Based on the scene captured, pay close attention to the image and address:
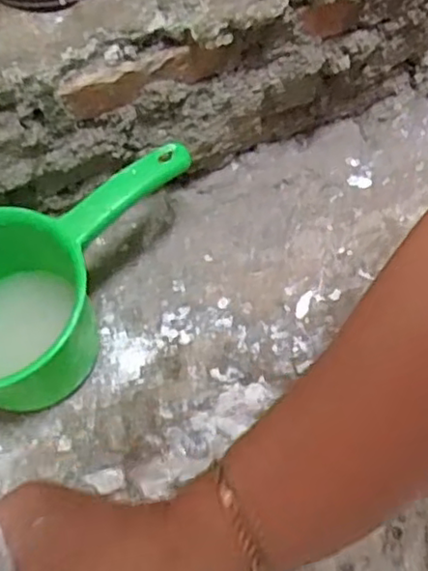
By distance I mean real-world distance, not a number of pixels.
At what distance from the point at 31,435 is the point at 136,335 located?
11.7 cm

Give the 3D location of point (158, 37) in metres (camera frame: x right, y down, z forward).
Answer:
(-0.041, -0.186, 0.480)

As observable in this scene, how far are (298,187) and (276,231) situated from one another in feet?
0.169

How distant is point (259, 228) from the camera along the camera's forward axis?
24.90 inches

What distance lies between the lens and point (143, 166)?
515 mm

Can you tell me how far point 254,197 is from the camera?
0.639 meters

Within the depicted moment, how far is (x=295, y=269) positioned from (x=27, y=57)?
11.67 inches

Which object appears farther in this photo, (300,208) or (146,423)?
(300,208)

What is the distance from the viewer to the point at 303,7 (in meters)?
0.497

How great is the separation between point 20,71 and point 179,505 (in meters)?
0.323

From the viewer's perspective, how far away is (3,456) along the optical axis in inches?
22.12

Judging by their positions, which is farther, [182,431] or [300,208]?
[300,208]

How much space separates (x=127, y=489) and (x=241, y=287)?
7.60 inches

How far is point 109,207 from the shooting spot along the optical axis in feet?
1.653

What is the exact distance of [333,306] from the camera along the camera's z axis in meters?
0.598

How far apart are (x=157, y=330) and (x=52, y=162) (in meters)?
0.174

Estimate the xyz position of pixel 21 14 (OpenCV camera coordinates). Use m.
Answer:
(-0.145, -0.206, 0.487)

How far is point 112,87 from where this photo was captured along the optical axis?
493mm

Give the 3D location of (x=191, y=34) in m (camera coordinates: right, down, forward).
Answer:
(-0.016, -0.188, 0.477)

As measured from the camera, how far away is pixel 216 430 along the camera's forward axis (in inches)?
22.16
